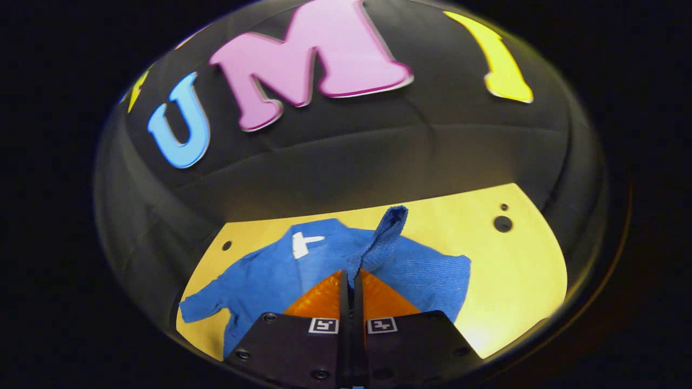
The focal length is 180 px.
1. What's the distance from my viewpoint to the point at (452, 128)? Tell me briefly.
Close to 29.0 cm.
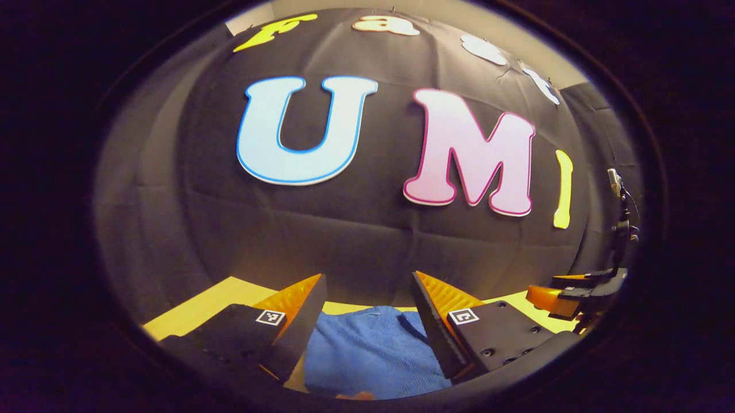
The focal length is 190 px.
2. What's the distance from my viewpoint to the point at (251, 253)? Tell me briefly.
Close to 41.0 cm.
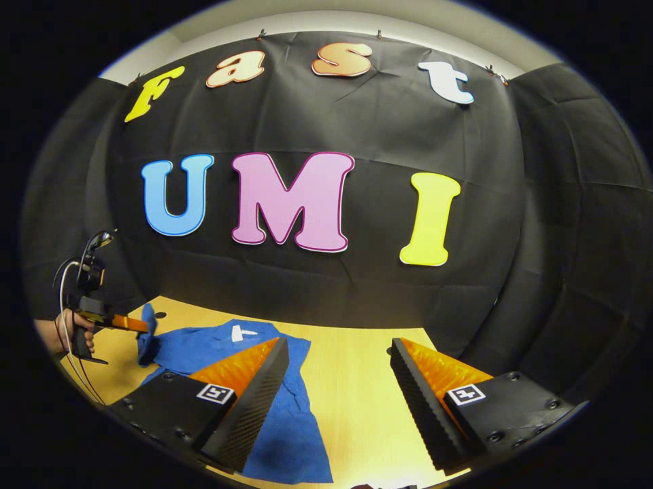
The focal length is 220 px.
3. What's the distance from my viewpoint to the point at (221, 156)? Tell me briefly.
Close to 59.9 cm.
